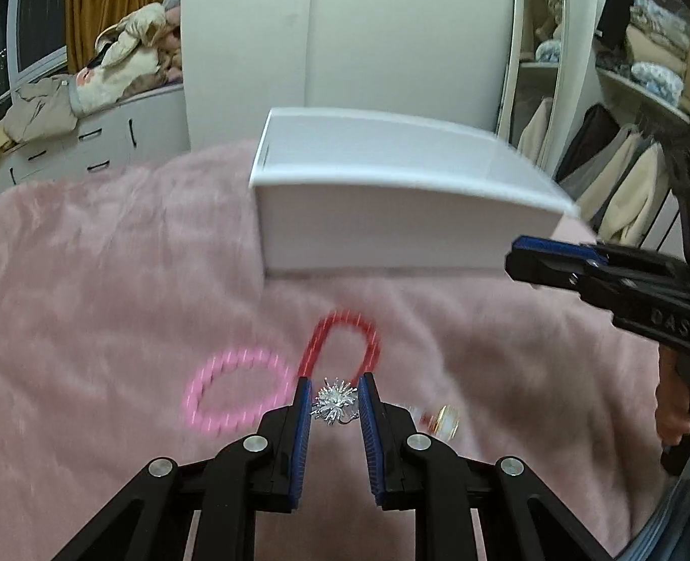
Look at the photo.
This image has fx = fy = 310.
Prompt: Find the depth of the surface at (317, 259).
Response: 0.255m

Prompt: Tell me: the surface at (166, 448) or the surface at (423, 108), which is nearer the camera?
Response: The surface at (166, 448)

Prompt: Nearer to camera: the surface at (270, 337), or the surface at (455, 269)?
Response: The surface at (270, 337)

Prompt: depth from camera for the surface at (506, 357)
Response: 0.220m

